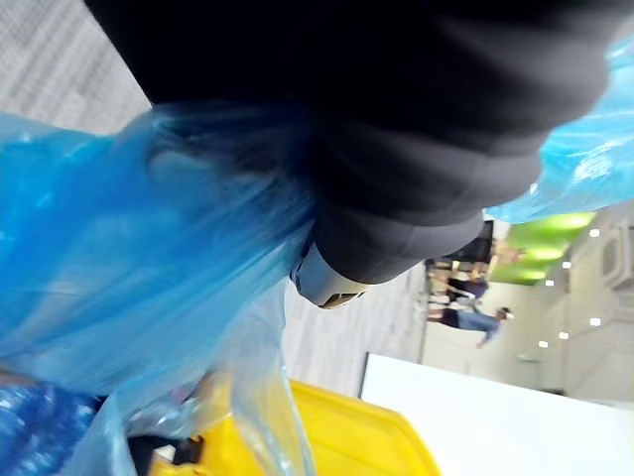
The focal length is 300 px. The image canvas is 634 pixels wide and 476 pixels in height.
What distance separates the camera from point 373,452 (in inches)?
13.24

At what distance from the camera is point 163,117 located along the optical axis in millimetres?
85

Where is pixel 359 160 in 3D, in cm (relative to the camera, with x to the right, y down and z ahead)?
(0.9, -1.7, 6.6)

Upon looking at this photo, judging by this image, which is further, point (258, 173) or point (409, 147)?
point (258, 173)

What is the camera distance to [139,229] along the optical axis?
10.6cm

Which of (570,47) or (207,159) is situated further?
(207,159)

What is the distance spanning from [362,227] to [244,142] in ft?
0.138

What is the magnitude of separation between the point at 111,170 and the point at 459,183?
0.330ft

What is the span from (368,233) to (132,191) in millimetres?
77

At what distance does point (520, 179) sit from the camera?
0.066m

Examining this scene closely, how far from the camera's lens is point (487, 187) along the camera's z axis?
0.212 feet

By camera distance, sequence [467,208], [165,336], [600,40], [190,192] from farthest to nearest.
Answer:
[165,336] > [190,192] > [467,208] > [600,40]

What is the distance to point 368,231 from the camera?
7.9 centimetres

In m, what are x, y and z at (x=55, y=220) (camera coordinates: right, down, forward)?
(-0.091, -0.006, 0.107)

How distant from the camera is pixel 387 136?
0.061 m

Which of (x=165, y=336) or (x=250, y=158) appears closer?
(x=250, y=158)

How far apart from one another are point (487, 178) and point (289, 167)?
53 millimetres

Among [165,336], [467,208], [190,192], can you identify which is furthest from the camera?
[165,336]

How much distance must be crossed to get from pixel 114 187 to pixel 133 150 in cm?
1.6

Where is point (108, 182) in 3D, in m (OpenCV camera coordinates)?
(-0.066, -0.017, 0.099)

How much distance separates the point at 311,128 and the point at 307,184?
0.064 feet

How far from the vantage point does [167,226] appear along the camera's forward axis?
10.5 centimetres

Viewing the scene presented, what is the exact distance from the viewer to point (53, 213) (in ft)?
0.349
